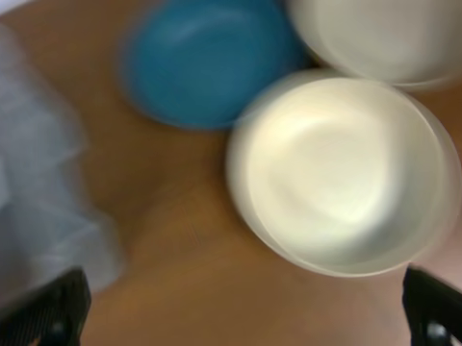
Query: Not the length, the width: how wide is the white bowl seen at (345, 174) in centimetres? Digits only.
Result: 25.6
